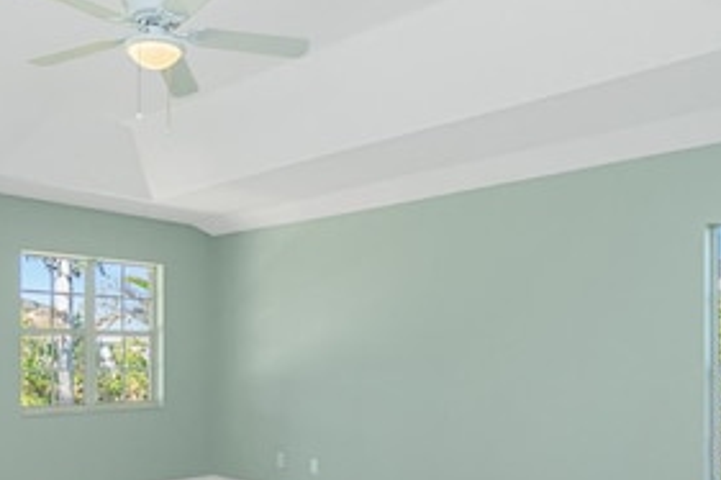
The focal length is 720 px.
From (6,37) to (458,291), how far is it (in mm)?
3480

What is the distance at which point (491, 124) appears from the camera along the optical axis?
4457mm

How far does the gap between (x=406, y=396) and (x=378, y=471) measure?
68 cm

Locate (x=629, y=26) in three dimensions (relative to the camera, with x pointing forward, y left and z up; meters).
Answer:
(3.72, -1.17, 0.93)

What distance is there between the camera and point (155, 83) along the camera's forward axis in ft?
15.4

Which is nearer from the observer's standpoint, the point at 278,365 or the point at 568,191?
the point at 568,191

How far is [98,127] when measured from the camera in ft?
17.0

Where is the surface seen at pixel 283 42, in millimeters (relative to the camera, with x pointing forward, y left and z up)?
(3010, 333, 770)

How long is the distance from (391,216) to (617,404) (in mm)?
2225

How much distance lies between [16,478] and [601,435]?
437 centimetres

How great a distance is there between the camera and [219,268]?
7.23 metres

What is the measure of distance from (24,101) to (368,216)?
2.86 m

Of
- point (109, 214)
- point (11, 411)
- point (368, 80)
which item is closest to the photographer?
point (368, 80)

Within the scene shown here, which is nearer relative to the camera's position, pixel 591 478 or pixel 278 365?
pixel 591 478

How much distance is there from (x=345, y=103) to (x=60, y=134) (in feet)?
6.74

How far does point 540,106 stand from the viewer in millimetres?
4186

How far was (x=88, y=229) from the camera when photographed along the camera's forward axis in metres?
6.11

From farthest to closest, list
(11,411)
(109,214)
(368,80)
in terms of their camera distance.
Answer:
(109,214), (11,411), (368,80)

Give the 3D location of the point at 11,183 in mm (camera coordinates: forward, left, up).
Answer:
(5188, 2644, 433)

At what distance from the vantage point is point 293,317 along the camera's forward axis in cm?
653

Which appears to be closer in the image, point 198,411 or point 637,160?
point 637,160

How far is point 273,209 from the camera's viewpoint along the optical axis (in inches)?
256

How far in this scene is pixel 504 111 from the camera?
4.24 meters
